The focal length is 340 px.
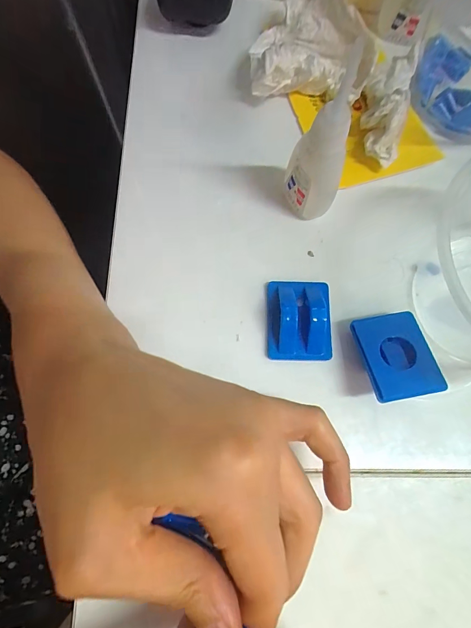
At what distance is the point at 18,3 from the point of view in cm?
27.8

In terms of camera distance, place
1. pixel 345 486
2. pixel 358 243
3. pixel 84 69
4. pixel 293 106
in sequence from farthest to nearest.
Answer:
pixel 84 69
pixel 293 106
pixel 358 243
pixel 345 486

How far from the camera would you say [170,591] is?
0.099 m

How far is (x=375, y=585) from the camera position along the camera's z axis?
0.161 metres

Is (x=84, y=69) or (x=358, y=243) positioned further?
(x=84, y=69)

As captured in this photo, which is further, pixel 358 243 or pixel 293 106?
pixel 293 106

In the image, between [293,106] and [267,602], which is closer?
[267,602]

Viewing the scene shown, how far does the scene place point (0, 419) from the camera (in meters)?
0.326

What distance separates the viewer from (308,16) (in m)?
0.216

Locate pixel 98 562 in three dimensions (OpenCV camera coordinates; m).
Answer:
(-0.036, 0.065, 0.089)

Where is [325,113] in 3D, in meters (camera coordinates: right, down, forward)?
(0.039, -0.088, 0.150)

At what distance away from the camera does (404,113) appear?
0.199 meters

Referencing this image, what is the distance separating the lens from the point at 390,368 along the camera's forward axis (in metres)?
0.169

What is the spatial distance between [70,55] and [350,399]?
0.376 metres

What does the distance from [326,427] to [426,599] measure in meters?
0.101

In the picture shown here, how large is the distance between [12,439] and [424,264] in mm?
382

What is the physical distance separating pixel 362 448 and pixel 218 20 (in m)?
0.283

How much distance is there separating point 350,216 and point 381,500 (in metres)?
0.154

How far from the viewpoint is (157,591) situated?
9.8 centimetres

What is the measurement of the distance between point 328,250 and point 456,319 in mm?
80

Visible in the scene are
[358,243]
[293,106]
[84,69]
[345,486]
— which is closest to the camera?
[345,486]

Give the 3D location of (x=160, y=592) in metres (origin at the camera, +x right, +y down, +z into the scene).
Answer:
(-0.021, 0.080, 0.098)

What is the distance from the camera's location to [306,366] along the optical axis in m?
0.187
